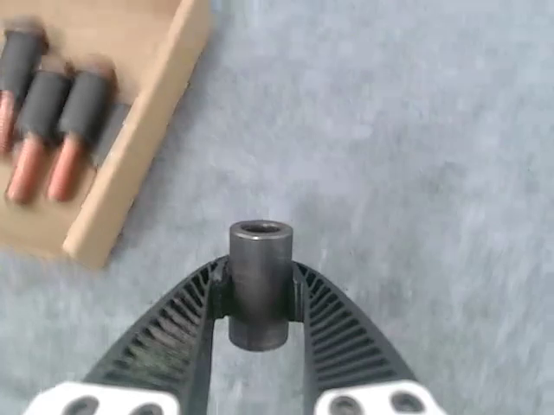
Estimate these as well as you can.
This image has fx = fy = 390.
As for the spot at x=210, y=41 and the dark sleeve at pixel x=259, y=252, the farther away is the spot at x=210, y=41.
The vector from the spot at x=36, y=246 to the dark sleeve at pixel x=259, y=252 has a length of 0.126 meters.
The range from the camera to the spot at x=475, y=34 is 0.271 meters.
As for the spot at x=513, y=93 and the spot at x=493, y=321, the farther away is the spot at x=513, y=93.
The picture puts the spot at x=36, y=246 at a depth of 0.182 meters.
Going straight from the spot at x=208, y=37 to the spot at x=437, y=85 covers 0.145 meters.
